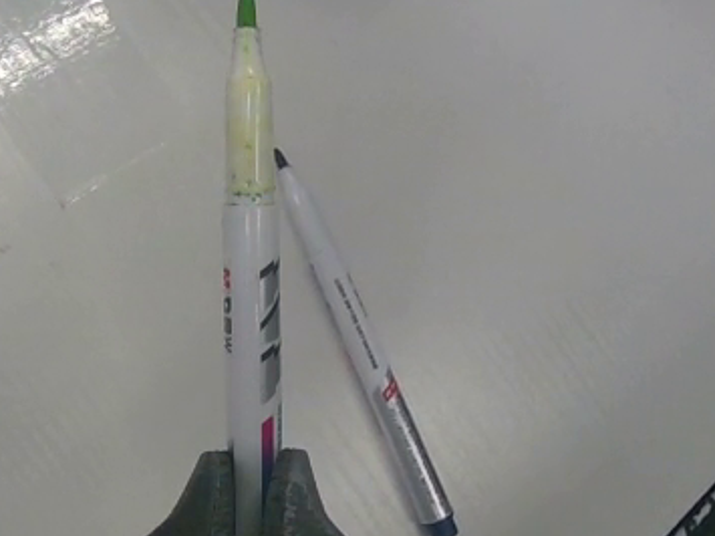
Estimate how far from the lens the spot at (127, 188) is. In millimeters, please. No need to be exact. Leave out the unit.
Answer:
233
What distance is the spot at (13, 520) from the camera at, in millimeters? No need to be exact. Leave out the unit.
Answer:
204
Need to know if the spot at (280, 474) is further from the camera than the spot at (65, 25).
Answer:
No.
